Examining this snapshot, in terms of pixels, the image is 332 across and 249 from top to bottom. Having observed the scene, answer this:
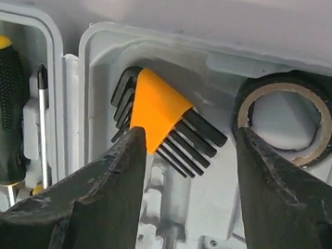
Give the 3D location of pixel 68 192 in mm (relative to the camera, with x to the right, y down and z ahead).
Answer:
(-22, 15, 87)

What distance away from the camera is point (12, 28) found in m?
0.181

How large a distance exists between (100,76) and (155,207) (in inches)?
2.90

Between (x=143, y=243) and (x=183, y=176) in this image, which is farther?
(x=143, y=243)

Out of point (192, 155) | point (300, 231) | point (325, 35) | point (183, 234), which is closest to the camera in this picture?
point (300, 231)

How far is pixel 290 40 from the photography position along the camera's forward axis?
14.7 centimetres

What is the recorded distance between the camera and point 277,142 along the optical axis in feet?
0.503

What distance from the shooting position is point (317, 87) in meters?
0.135

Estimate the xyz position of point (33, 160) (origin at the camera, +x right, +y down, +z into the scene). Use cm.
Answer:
(-7.5, 2.0, 21.4)

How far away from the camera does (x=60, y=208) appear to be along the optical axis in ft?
0.245

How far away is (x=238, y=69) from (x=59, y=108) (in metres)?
0.088

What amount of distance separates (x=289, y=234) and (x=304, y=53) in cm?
9.9

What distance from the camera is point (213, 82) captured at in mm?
160

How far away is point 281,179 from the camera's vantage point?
91 mm

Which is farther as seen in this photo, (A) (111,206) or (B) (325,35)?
(B) (325,35)

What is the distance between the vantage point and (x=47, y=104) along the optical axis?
0.615 ft

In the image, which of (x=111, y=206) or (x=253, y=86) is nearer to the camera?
(x=111, y=206)

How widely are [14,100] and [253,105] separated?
0.117 m

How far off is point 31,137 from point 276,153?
137 mm

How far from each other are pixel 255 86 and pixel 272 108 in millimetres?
13

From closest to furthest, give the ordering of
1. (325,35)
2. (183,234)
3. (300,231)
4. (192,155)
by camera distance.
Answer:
(300,231) < (325,35) < (192,155) < (183,234)

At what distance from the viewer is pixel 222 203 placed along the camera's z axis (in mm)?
175

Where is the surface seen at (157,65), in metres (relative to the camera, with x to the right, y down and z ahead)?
(-0.004, -0.027, 0.166)
